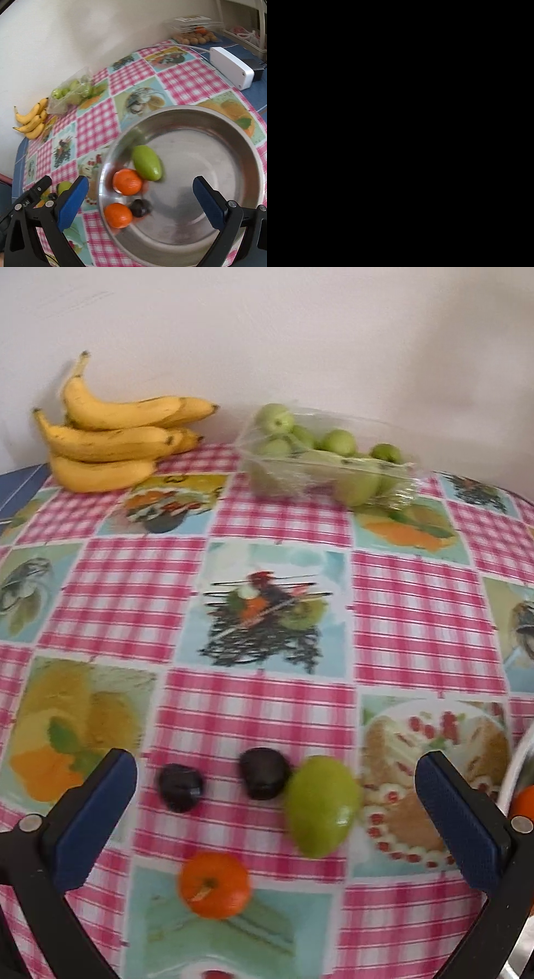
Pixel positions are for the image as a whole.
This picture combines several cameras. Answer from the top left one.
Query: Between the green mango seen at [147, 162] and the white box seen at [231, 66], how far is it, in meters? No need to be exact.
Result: around 0.25 m
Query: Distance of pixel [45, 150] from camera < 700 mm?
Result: yes
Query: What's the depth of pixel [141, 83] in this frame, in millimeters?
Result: around 289 mm
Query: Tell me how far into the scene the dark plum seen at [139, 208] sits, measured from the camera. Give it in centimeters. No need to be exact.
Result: around 15 cm
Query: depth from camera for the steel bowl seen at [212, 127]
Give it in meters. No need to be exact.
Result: around 0.16 m
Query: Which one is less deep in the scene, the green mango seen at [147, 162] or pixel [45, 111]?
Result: the green mango seen at [147, 162]
